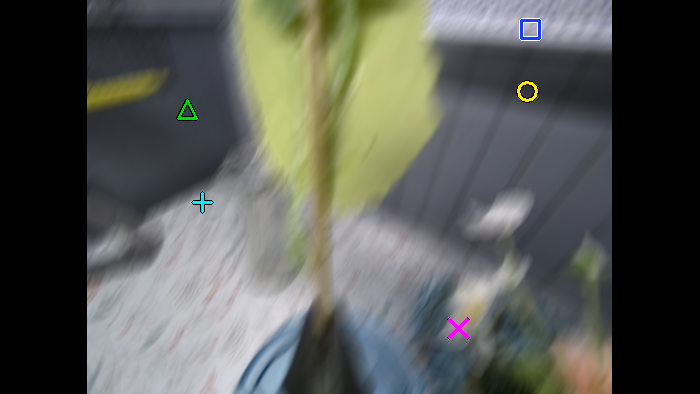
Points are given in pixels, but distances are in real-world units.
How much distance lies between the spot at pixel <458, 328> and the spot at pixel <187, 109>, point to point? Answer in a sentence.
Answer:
distance from the spot at pixel <458, 328> to the spot at pixel <187, 109> is roughly 67.4 cm
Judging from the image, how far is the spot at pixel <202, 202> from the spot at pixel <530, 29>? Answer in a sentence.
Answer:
The spot at pixel <202, 202> and the spot at pixel <530, 29> are 63.3 cm apart.
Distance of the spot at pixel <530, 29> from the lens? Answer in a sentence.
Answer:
In this image, the depth of the spot at pixel <530, 29> is roughly 20.0 cm.
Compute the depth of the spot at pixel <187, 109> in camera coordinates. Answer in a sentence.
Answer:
The image puts the spot at pixel <187, 109> at a depth of 51.1 cm.
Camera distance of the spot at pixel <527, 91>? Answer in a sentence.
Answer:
In camera coordinates, the spot at pixel <527, 91> has a depth of 32.1 cm.
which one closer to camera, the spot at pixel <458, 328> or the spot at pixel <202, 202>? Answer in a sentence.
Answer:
The spot at pixel <458, 328> and the spot at pixel <202, 202> differ in depth, and the closer of them is the spot at pixel <458, 328>.
